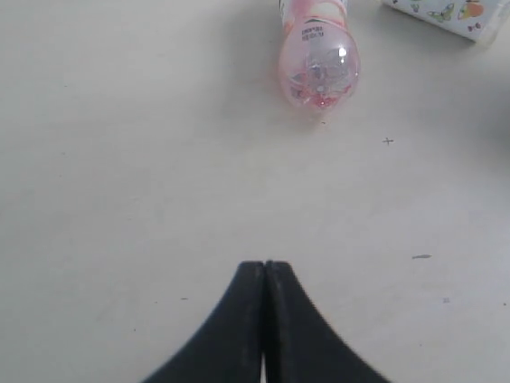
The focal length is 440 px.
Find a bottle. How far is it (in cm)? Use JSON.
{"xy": [318, 66], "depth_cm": 34.5}
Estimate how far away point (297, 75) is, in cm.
35.4
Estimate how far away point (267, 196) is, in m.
0.33
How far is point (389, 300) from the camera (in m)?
0.29
